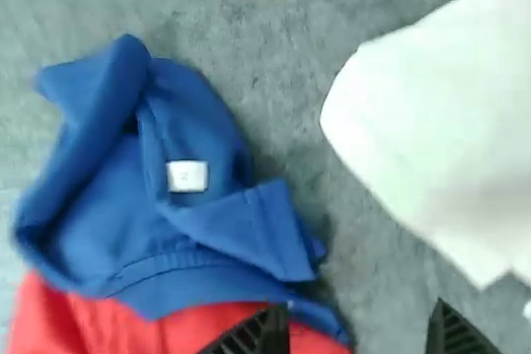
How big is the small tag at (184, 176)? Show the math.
Real size: about 1.7 cm
Opposite edges: (167, 176), (207, 176)
Size in the image = 207 - 167 = 40 px
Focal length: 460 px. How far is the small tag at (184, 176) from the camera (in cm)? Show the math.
Distance = focal length * real size / size in the image = 460 * 1.7 / 40 = 19.6 cm
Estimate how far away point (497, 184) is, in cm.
18.4
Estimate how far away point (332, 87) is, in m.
0.221
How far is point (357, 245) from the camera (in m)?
0.226
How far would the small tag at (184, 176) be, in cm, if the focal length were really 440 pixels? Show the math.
Distance = focal length * real size / size in the image = 440 * 1.7 / 40 = 18.7 cm
